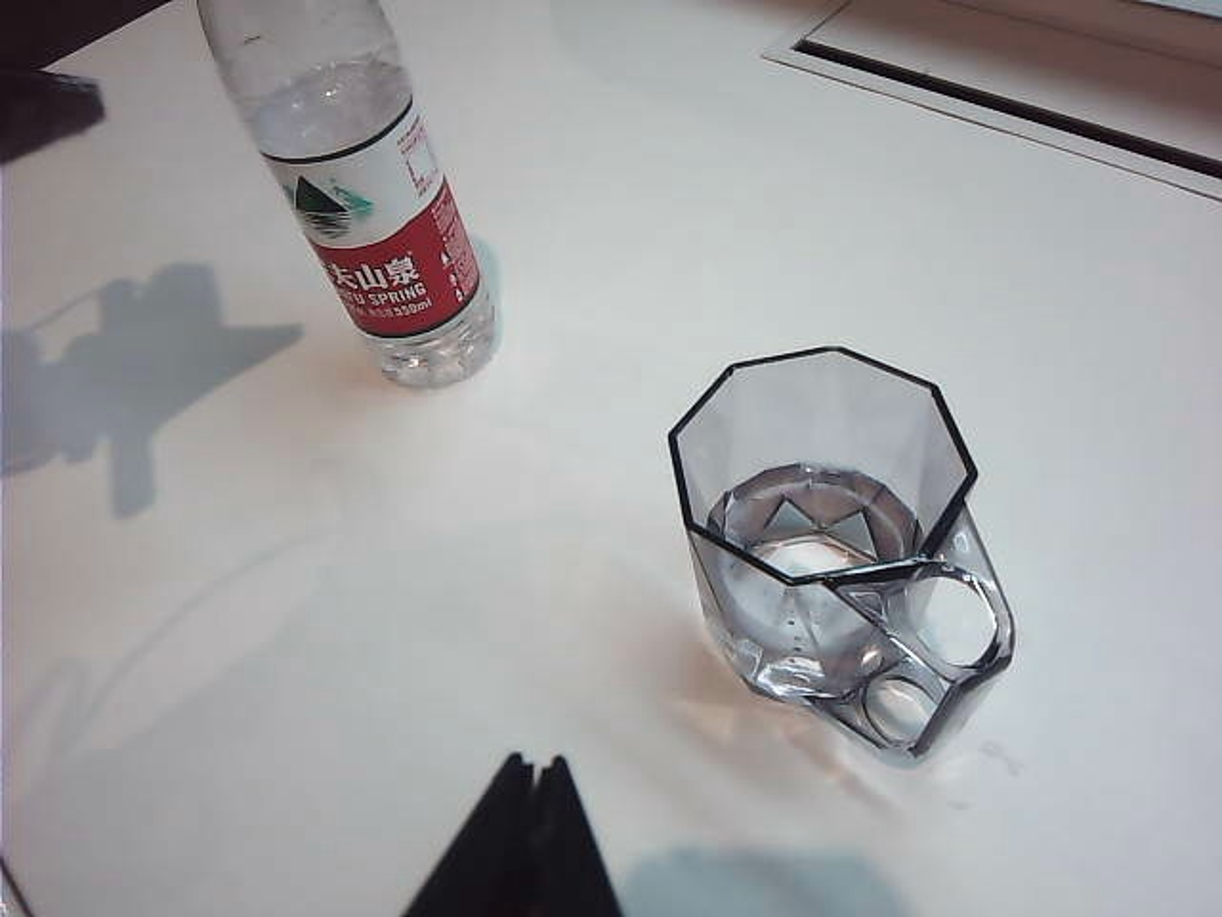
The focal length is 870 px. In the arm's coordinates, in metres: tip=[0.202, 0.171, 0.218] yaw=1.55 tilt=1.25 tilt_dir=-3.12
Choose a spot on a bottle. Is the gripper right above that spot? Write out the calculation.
Bottle: pixel (312, 67)
Where the gripper would land: below the image
Offset right in the image ~ -0.100 m
Offset up in the image ~ 0.239 m
Image right, in the arm's axes = (cos(yaw), sin(yaw)) = (cos(1.55), sin(1.55)) = (0.021, 1.000)
Image up, in the arm's axes = (-sin(yaw), cos(yaw)) = (-1.000, 0.021)
Move = offset right * image right + offset up * image up = -0.100 * (0.021, 1.000) + 0.239 * (-1.000, 0.021) = (-0.241, -0.095) m
Goal = tip + move = (0.202, 0.171) + (-0.241, -0.095) = (-0.039, 0.076) m
Distance to move = sqrt((-0.241)**2 + (-0.095)**2) = 0.259 m
Lined up (within 0.02 m)? 0.259 >= 0.02, so no
